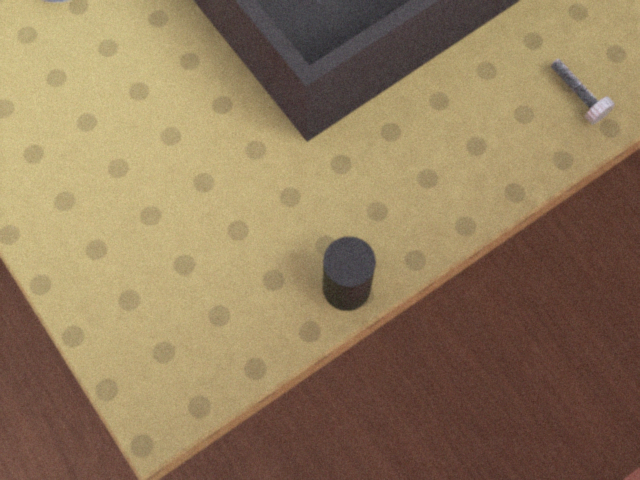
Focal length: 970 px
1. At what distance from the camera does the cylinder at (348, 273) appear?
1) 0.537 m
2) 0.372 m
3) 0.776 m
1
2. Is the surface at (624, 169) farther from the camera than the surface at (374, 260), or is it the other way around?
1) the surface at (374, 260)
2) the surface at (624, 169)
2
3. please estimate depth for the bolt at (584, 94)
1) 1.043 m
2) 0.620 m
2
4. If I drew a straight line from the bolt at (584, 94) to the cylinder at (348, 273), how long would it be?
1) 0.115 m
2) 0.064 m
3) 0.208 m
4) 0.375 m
3
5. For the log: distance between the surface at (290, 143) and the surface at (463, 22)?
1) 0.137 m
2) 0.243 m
1
